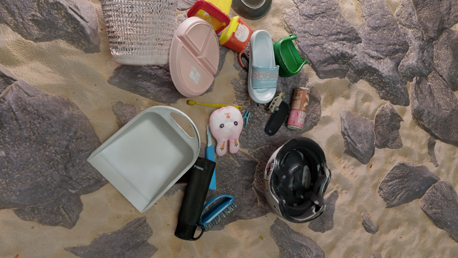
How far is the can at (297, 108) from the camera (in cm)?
117.0
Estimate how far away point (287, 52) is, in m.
1.108
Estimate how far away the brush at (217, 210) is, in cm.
104.1
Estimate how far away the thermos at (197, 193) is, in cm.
99.1
